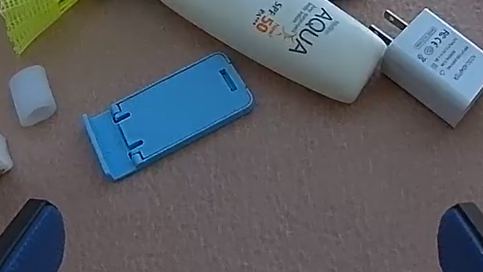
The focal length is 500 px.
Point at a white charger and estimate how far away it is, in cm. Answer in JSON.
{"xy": [442, 65], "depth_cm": 20.9}
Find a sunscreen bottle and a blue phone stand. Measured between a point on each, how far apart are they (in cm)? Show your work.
Sunscreen bottle: pixel (263, 25), depth ≈ 22.9 cm
Blue phone stand: pixel (166, 114), depth ≈ 23.1 cm
Offset across the image ≈ 6.2 cm
Depth offset = 23.1 − 22.9 = 0.2 cm
Distance = √(offset across the image² + depth offset²) = √(6.2² + 0.2²) = 6.2 cm
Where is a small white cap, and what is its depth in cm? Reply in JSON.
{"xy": [30, 96], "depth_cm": 23.6}
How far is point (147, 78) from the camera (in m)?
0.247
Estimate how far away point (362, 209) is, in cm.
20.2
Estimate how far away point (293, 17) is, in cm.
22.8
